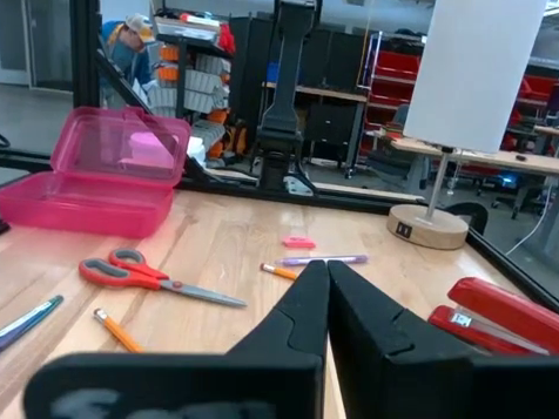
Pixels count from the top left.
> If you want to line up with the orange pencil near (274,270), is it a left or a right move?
left
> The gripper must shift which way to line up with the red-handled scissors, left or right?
left
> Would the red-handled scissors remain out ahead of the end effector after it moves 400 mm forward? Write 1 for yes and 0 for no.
0
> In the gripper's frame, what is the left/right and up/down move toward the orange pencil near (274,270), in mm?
27 to the left, 187 down
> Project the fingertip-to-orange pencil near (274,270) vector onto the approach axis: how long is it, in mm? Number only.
331
